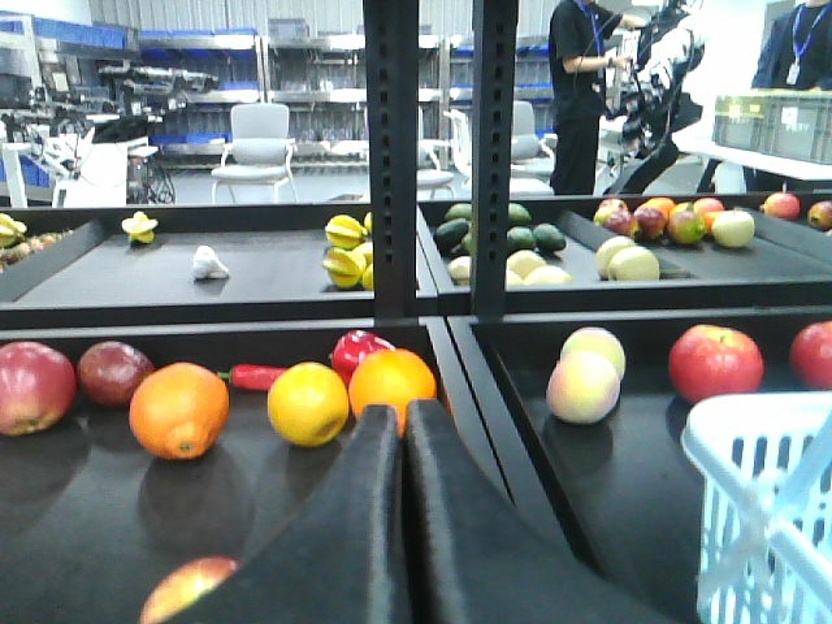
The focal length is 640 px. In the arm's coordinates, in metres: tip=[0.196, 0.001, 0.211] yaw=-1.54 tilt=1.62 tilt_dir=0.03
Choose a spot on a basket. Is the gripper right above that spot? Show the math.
Basket: at (761, 447)
Going straight down, the gripper lands: below the picture
Error right in the picture: about 0.258 m
Error up in the picture: about 0.277 m
Picture right, in the arm's axes = (cos(yaw), sin(yaw)) = (cos(-1.54), sin(-1.54)) = (0.031, -1.000)
Picture up, in the arm's axes = (-sin(yaw), cos(yaw)) = (1.000, 0.031)
Move = error right * picture right + error up * picture up = 0.258 * (0.031, -1.000) + 0.277 * (1.000, 0.031) = (0.285, -0.249) m
New position = tip + move = (0.196, 0.001) + (0.285, -0.249) = (0.481, -0.248) m
Distance to move = sqrt(0.285^2 + (-0.249)^2) = 0.378 m
Lined up (within 0.02 m)? 0.378 >= 0.02, so no
